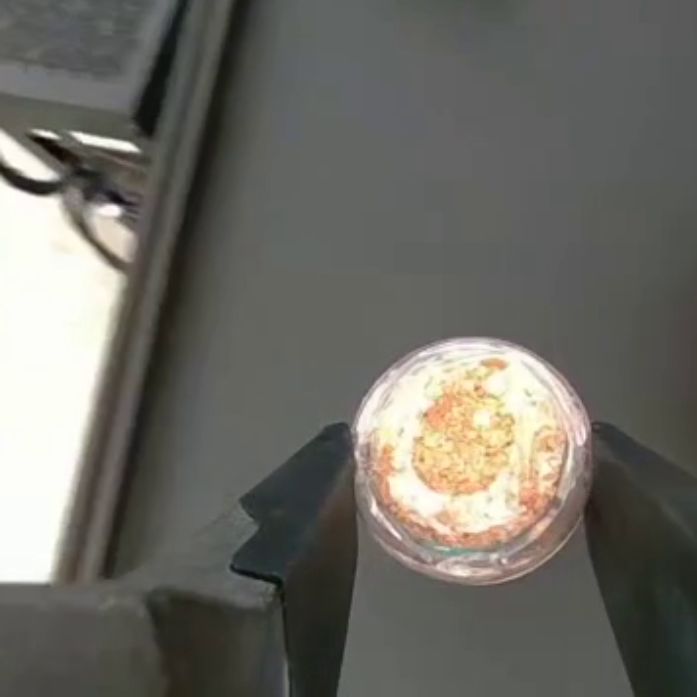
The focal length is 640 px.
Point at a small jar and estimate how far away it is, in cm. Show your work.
Pixel: (474, 470)
Opposite edges: (472, 339), (472, 584)
Size in pixels = 584 − 339 = 245 px
Actual size ≈ 3.6 cm
Distance = focal length × actual size / size in pixels = 640 × 3.6 / 245 = 9.4 cm
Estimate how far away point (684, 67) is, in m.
0.314
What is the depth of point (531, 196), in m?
0.304
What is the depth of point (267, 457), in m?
0.286
